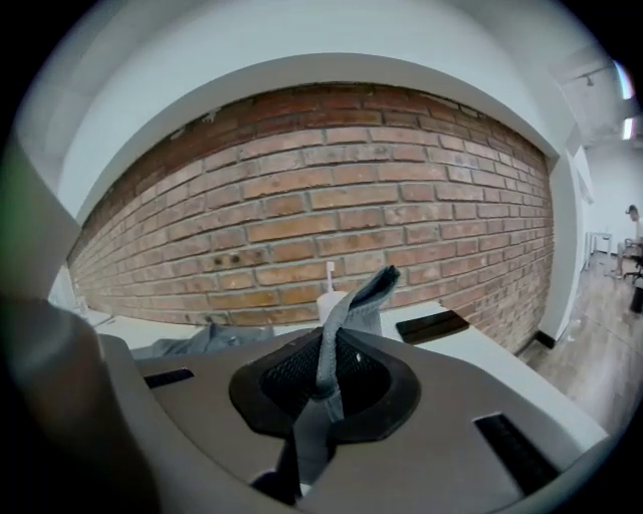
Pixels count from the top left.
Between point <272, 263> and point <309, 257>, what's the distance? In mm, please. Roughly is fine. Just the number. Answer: 101
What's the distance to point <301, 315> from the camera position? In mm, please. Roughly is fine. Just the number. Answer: 404
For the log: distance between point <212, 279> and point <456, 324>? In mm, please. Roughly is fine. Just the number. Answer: 659
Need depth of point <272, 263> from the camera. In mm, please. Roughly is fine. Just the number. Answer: 382
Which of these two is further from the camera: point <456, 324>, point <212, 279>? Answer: point <212, 279>
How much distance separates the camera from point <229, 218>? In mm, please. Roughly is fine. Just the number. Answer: 360
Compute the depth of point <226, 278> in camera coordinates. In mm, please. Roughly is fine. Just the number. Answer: 383
